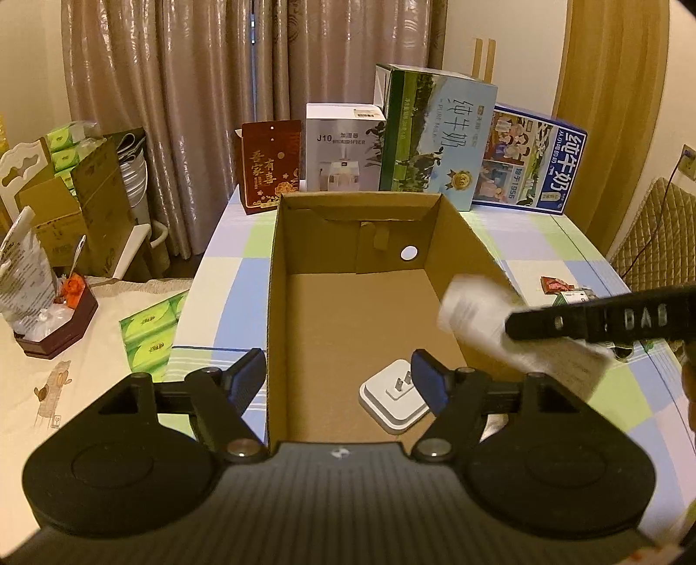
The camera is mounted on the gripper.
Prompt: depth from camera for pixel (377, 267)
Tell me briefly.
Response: 0.47 m or so.

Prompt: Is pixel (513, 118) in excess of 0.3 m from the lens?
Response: yes

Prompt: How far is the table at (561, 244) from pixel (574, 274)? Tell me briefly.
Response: About 0.11 m apart.

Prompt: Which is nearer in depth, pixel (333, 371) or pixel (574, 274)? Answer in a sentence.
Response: That would be pixel (333, 371).

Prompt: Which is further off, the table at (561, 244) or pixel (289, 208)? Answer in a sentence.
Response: It would be the table at (561, 244).

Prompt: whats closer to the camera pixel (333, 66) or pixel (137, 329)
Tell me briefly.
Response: Pixel (137, 329), I think.

